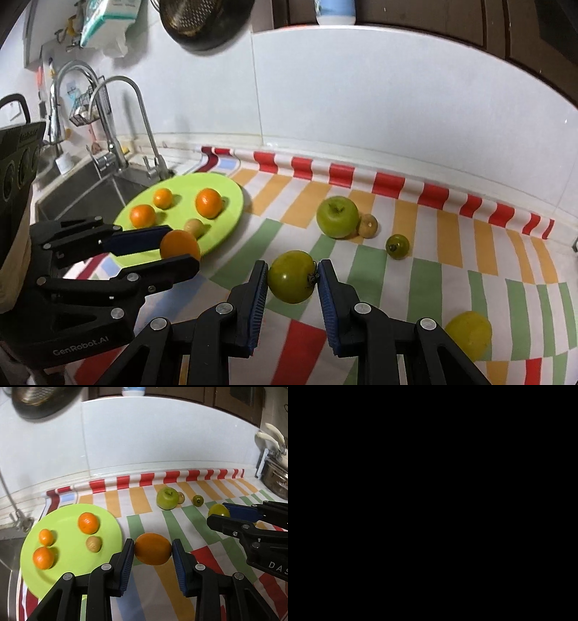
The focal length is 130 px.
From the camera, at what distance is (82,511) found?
0.269m

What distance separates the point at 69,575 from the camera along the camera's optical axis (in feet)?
0.212

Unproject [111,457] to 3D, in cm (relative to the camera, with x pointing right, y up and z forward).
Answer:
(-8.5, 12.0, 32.6)

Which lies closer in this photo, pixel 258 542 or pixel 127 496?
pixel 258 542

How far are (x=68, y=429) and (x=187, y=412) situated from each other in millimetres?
310

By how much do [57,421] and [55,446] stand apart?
0.065 m

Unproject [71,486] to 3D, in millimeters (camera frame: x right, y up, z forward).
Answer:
(-192, 46, 313)

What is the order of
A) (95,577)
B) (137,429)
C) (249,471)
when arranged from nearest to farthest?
(95,577), (137,429), (249,471)

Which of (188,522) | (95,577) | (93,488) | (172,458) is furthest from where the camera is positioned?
(172,458)

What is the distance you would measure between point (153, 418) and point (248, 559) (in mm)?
338

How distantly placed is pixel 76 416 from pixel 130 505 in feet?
0.843

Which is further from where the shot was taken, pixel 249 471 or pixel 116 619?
pixel 249 471

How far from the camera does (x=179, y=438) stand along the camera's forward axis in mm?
330

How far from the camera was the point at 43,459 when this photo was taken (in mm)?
266

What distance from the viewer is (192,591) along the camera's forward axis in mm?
61

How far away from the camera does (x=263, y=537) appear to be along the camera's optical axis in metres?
0.073

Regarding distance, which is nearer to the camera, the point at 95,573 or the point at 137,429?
the point at 95,573

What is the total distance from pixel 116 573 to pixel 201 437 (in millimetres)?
409

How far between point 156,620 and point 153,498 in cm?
26.3

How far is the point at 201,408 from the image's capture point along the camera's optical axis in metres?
0.279

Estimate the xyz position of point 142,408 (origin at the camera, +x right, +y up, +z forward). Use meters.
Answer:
(-0.007, 0.232, 0.261)

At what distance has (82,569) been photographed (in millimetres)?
176

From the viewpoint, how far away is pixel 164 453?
35.3 centimetres
